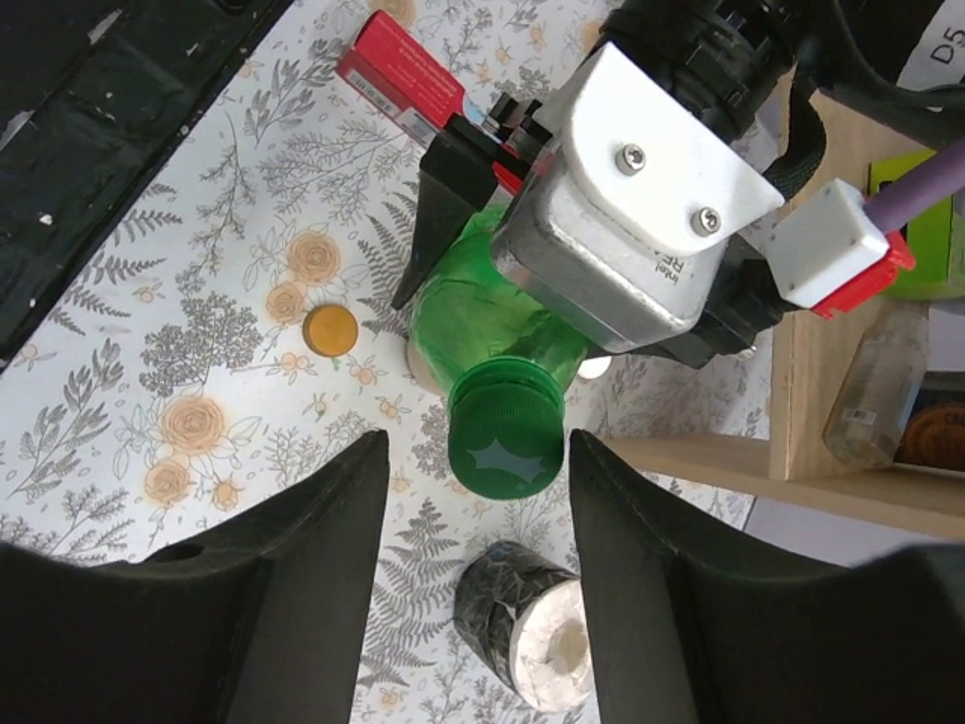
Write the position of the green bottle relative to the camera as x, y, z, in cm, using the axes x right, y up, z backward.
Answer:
0.6, 0.2, -15.8
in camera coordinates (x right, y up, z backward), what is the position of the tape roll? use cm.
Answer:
2.8, -18.4, -43.5
